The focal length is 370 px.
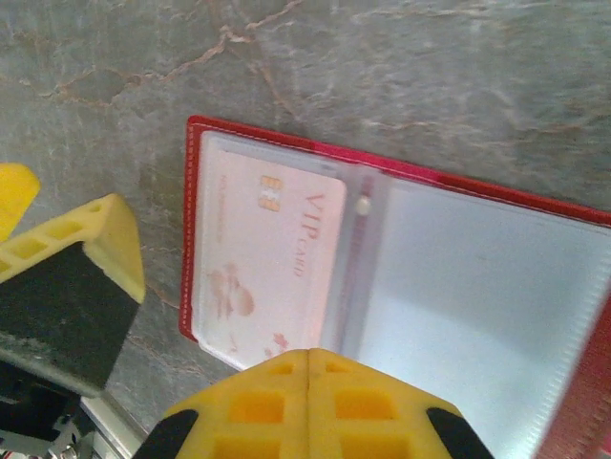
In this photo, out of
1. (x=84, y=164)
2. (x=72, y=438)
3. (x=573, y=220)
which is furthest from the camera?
(x=72, y=438)

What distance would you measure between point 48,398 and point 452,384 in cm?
13.2

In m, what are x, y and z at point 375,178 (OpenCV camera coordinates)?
(0.021, -0.015, 0.117)

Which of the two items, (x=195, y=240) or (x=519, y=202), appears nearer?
(x=519, y=202)

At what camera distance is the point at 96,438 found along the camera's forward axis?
28.9 centimetres

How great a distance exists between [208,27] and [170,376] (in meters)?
0.180

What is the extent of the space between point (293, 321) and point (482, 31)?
0.111m

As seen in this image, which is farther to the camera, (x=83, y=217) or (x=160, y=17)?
(x=160, y=17)

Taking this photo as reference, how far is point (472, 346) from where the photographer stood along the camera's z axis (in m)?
0.112

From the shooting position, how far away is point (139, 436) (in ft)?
0.827

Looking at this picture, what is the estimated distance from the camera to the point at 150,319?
20.8cm

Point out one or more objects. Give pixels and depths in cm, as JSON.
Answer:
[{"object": "pink VIP card", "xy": [278, 259], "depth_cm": 13.9}, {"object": "card holder", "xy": [430, 178], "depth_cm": 10.9}]

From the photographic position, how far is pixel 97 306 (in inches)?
4.82

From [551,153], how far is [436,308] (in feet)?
0.174

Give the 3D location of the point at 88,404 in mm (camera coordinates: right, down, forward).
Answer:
(-170, 137, 285)

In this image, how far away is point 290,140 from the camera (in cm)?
13.1

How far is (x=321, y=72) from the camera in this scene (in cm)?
12.0

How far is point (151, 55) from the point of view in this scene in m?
0.160
